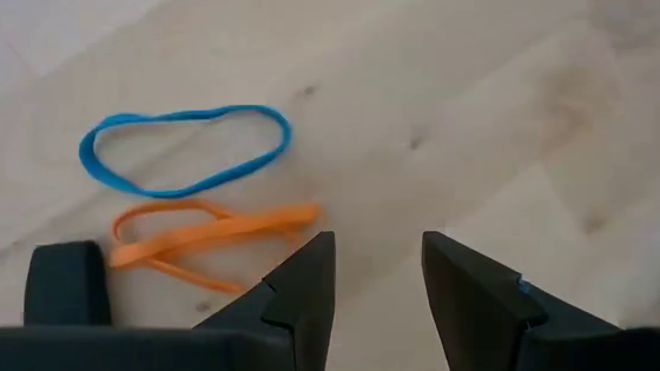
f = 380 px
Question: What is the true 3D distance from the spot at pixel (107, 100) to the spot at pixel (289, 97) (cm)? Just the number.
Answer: 7.0

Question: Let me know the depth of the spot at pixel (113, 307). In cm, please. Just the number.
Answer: 15.1

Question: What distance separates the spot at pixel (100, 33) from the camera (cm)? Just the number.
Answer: 15.1

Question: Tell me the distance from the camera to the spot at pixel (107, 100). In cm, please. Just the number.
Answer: 15.2

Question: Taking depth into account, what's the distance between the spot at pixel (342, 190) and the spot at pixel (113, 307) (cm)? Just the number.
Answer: 10.2

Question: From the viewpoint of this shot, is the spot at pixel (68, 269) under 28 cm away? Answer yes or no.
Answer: Yes.

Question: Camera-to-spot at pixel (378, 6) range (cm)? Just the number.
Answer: 16.6

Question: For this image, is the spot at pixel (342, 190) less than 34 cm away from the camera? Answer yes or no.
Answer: Yes.

